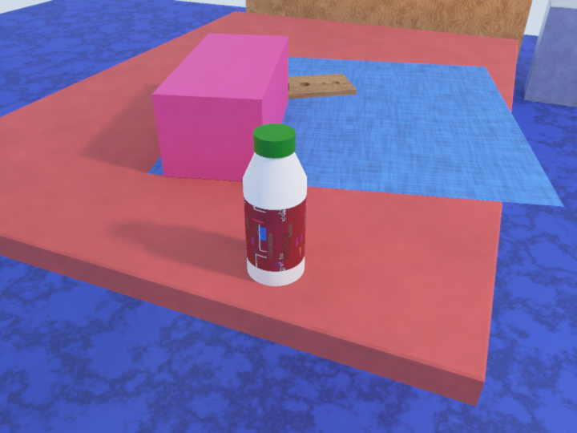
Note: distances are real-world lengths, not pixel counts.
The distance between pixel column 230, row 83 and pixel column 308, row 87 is 25.9cm.
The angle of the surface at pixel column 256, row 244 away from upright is 0°.
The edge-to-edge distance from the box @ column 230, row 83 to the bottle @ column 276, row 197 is 11.5cm.
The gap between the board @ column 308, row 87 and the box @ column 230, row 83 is 0.6cm.
